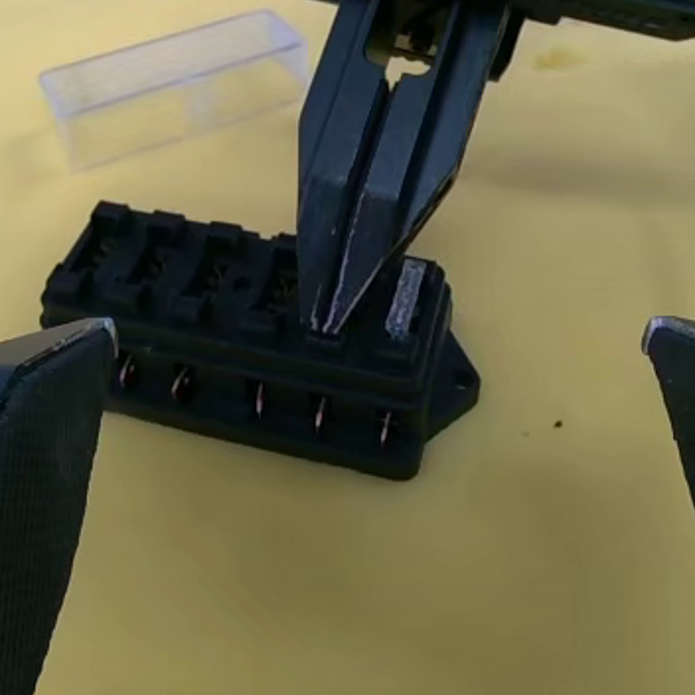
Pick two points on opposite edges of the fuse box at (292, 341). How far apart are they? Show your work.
Physical span ≈ 10.2 cm
Edges: (46, 282), (478, 386)
Apparent span = √((478 − 46)² + (386 − 282)²) = 444 px
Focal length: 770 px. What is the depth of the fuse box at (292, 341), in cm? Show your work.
Depth = focal length × physical span / apparent span = 770 × 10.2 / 444 = 17.7 cm
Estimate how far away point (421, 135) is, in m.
0.150
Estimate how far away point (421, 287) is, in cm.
16.3
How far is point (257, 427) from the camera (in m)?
0.171
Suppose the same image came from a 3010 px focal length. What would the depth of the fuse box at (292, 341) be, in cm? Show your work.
Depth = focal length × physical span / apparent span = 3010 × 10.2 / 444 = 69.1 cm
